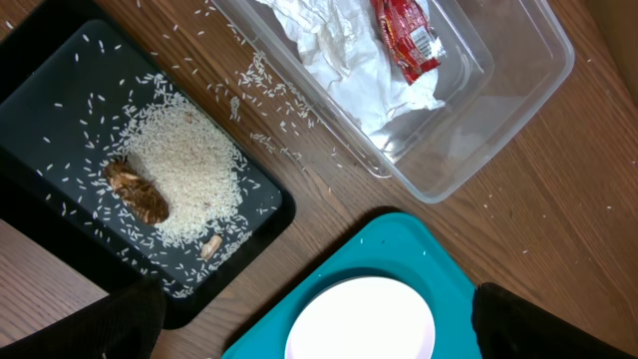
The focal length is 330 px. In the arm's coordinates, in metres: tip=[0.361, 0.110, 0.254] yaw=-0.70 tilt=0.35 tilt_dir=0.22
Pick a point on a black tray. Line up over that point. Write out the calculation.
Black tray: pixel (47, 80)
Going straight down, the gripper lands at: (268, 171)
Offset right in the image ≈ -0.191 m
Offset up in the image ≈ 0.087 m
Image right, in the arm's axes = (cos(yaw), sin(yaw)) = (cos(-0.70), sin(-0.70)) = (0.765, -0.644)
Image up, in the arm's axes = (-sin(yaw), cos(yaw)) = (0.644, 0.765)
Move = offset right × image right + offset up × image up = -0.191 × (0.765, -0.644) + 0.087 × (0.644, 0.765) = (-0.090, 0.190) m
Target = tip + move = (0.361, 0.110) + (-0.090, 0.190) = (0.271, 0.300) m
Distance to move = √((-0.090)² + 0.190²) = 0.210 m
Lined up already (within 0.02 m)? 0.210 ≥ 0.02, so no
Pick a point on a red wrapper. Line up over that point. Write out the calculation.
Red wrapper: pixel (413, 43)
Going straight down, the gripper lands at: (268, 171)
Offset right in the image ≈ 0.141 m
Offset up in the image ≈ 0.128 m
Image right, in the arm's axes = (cos(yaw), sin(yaw)) = (cos(-0.70), sin(-0.70)) = (0.765, -0.644)
Image up, in the arm's axes = (-sin(yaw), cos(yaw)) = (0.644, 0.765)
Move = offset right × image right + offset up × image up = 0.141 × (0.765, -0.644) + 0.128 × (0.644, 0.765) = (0.190, 0.007) m
Target = tip + move = (0.361, 0.110) + (0.190, 0.007) = (0.551, 0.117) m
Distance to move = √(0.190² + 0.007²) = 0.190 m
Lined up already (within 0.02 m)? 0.190 ≥ 0.02, so no
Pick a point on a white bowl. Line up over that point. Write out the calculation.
White bowl: pixel (366, 320)
Going straight down, the gripper lands at: (268, 171)
Offset right in the image ≈ 0.113 m
Offset up in the image ≈ -0.186 m
Image right, in the arm's axes = (cos(yaw), sin(yaw)) = (cos(-0.70), sin(-0.70)) = (0.765, -0.644)
Image up, in the arm's axes = (-sin(yaw), cos(yaw)) = (0.644, 0.765)
Move = offset right × image right + offset up × image up = 0.113 × (0.765, -0.644) + (-0.186) × (0.644, 0.765) = (-0.033, -0.215) m
Target = tip + move = (0.361, 0.110) + (-0.033, -0.215) = (0.328, -0.105) m
Distance to move = √((-0.033)² + (-0.215)²) = 0.218 m
Lined up already (within 0.02 m)? 0.218 ≥ 0.02, so no
